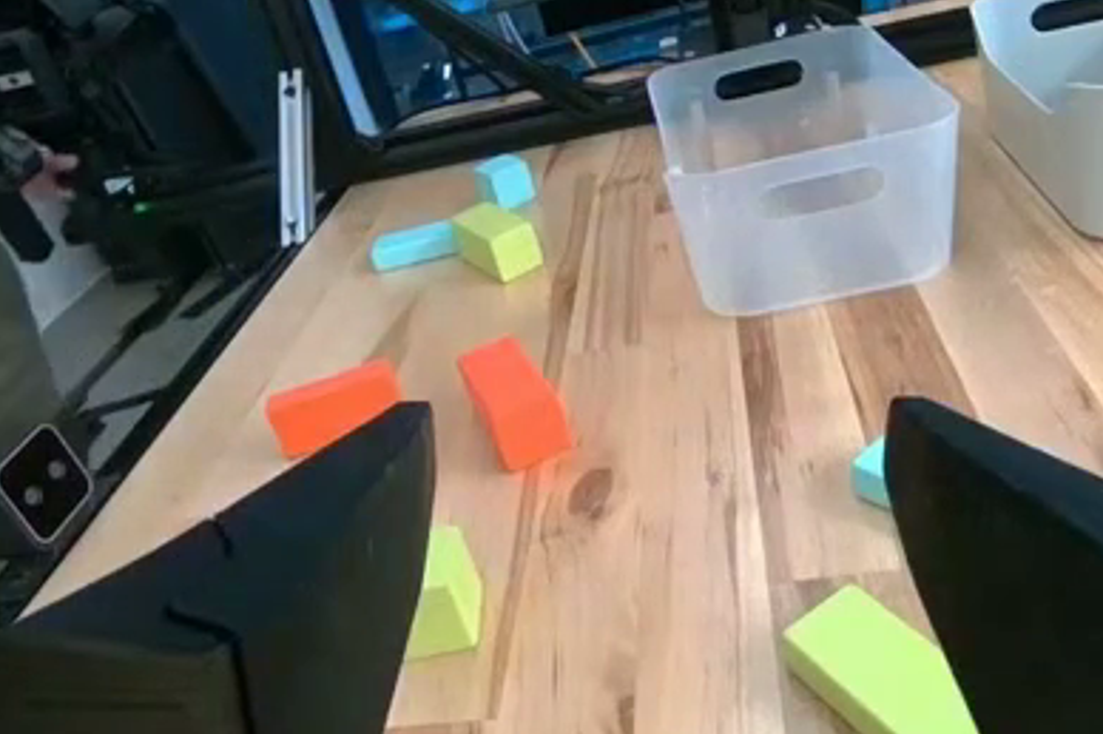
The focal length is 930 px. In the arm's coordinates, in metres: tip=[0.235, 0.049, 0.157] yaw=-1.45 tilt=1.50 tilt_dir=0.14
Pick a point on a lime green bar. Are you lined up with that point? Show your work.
Lime green bar: pixel (865, 661)
Where the gripper would land if it went straight down: below the picture
Gap right in the picture ≈ 0.033 m
Gap up in the picture ≈ 0.099 m
Picture right, in the arm's axes = (cos(yaw), sin(yaw)) = (cos(-1.45), sin(-1.45)) = (0.121, -0.993)
Picture up, in the arm's axes = (-sin(yaw), cos(yaw)) = (0.993, 0.121)
Move = gap right × picture right + gap up × picture up = 0.033 × (0.121, -0.993) + 0.099 × (0.993, 0.121) = (0.102, -0.021) m
New position = tip + move = (0.235, 0.049) + (0.102, -0.021) = (0.337, 0.028) m
Length of the move = √(0.102² + (-0.021)²) = 0.104 m
Lined up (within 0.02 m)? 0.104 ≥ 0.02, so no
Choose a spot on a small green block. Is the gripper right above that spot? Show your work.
Small green block: pixel (447, 615)
Where the gripper would land if it went straight down: below the picture
Gap right in the picture ≈ -0.097 m
Gap up in the picture ≈ 0.143 m
Picture right, in the arm's axes = (cos(yaw), sin(yaw)) = (cos(-1.45), sin(-1.45)) = (0.121, -0.993)
Picture up, in the arm's axes = (-sin(yaw), cos(yaw)) = (0.993, 0.121)
Move = gap right × picture right + gap up × picture up = -0.097 × (0.121, -0.993) + 0.143 × (0.993, 0.121) = (0.130, 0.114) m
New position = tip + move = (0.235, 0.049) + (0.130, 0.114) = (0.365, 0.163) m
Length of the move = √(0.130² + 0.114²) = 0.173 m
Lined up (within 0.02 m)? 0.173 ≥ 0.02, so no
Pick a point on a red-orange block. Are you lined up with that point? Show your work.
Red-orange block: pixel (518, 402)
Where the gripper would land if it went straight down: below the picture
Gap right in the picture ≈ -0.074 m
Gap up in the picture ≈ 0.245 m
Picture right, in the arm's axes = (cos(yaw), sin(yaw)) = (cos(-1.45), sin(-1.45)) = (0.121, -0.993)
Picture up, in the arm's axes = (-sin(yaw), cos(yaw)) = (0.993, 0.121)
Move = gap right × picture right + gap up × picture up = -0.074 × (0.121, -0.993) + 0.245 × (0.993, 0.121) = (0.234, 0.103) m
New position = tip + move = (0.235, 0.049) + (0.234, 0.103) = (0.469, 0.152) m
Length of the move = √(0.234² + 0.103²) = 0.256 m
Lined up (within 0.02 m)? 0.256 ≥ 0.02, so no
